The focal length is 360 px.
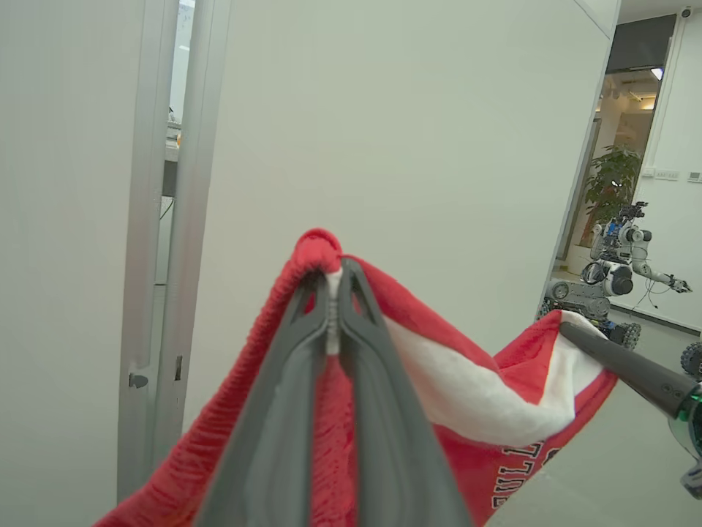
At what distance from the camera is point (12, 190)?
29.3 cm

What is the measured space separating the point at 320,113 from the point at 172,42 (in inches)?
7.69

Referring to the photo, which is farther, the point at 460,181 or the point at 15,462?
the point at 460,181

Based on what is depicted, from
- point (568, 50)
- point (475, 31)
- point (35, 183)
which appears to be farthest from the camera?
point (568, 50)

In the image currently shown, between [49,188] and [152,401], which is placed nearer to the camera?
[49,188]

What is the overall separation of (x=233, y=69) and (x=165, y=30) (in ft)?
0.261

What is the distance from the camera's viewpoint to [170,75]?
14.02 inches

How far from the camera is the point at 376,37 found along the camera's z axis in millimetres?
500

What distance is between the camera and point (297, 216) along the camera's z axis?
1.581ft

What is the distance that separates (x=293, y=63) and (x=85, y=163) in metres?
0.270

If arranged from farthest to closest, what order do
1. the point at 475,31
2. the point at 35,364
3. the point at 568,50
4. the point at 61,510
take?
the point at 568,50 > the point at 475,31 > the point at 61,510 > the point at 35,364

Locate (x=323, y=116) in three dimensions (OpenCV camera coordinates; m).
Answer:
(-0.037, -0.201, 0.477)

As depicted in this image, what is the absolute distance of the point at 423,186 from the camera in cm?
61.8

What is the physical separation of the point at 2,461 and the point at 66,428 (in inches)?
2.64

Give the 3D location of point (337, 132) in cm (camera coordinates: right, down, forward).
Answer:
(-1.9, -18.4, 49.5)

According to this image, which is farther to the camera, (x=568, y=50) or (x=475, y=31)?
(x=568, y=50)

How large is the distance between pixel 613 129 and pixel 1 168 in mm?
5091

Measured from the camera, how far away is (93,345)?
1.202ft

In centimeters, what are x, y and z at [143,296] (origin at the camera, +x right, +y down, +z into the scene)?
(-23.7, 3.8, 38.7)

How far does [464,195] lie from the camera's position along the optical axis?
692mm

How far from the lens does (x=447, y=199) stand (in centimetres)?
66.6

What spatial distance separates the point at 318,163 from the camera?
1.594 ft

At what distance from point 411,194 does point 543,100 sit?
43.7 cm
